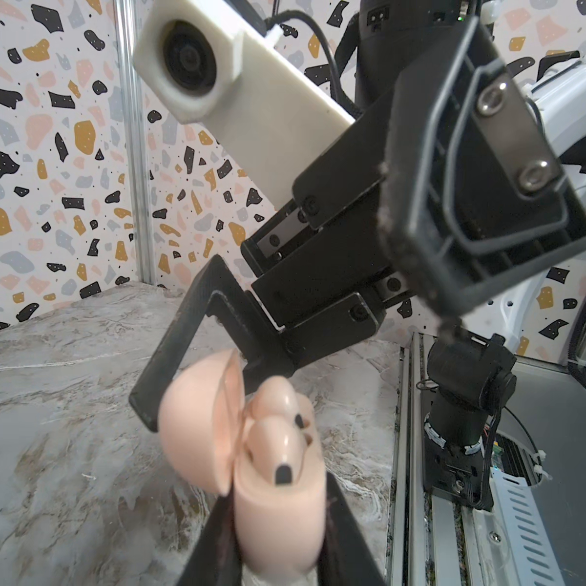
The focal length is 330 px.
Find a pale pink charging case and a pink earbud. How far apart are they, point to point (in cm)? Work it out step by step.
Pale pink charging case: pixel (204, 418), depth: about 7.4 cm
Pink earbud: pixel (276, 442), depth: about 7.1 cm
Offset across the image: about 1.7 cm
Depth offset = 7.4 - 7.1 = 0.3 cm
Distance = sqrt(offset across the image^2 + depth offset^2) = sqrt(1.7^2 + 0.3^2) = 1.7 cm
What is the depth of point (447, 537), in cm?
32.9
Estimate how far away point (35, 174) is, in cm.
64.2
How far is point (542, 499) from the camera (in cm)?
37.6
